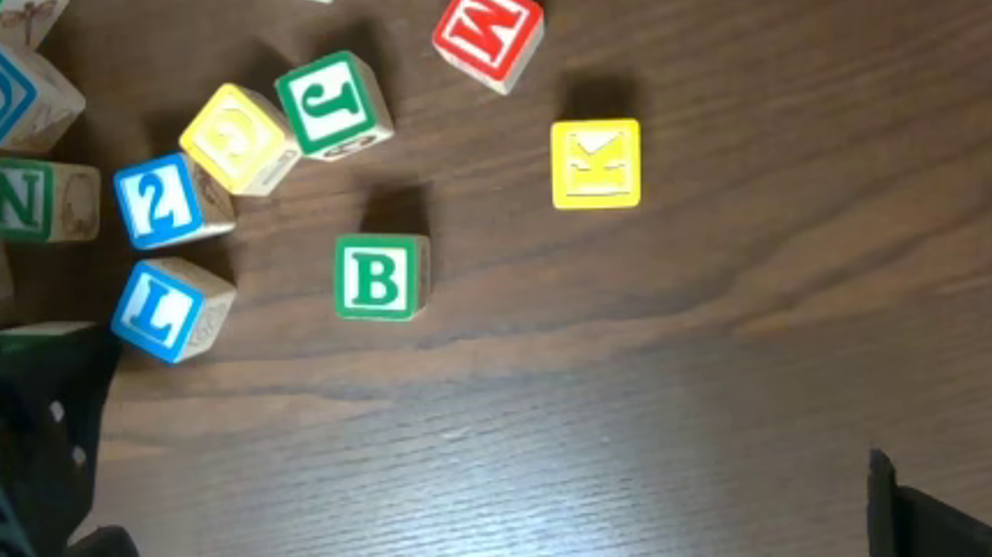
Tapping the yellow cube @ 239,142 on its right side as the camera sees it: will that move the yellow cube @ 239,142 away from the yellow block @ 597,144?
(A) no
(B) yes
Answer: (B)
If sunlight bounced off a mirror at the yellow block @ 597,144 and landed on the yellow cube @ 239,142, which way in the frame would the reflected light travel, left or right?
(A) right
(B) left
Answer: (B)
